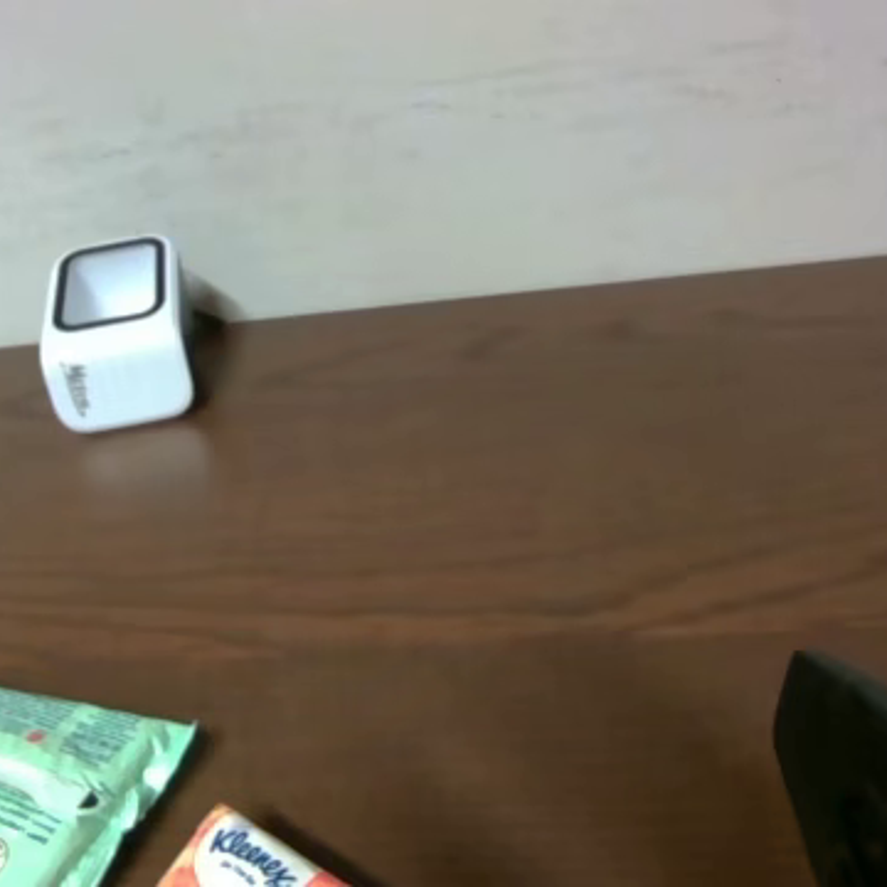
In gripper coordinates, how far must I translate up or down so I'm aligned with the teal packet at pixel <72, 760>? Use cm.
Go 13.5 cm down.
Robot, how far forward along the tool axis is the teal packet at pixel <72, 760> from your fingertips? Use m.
Around 0.123 m forward.
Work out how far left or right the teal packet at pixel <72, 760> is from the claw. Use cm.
Just about 9.8 cm to the left.
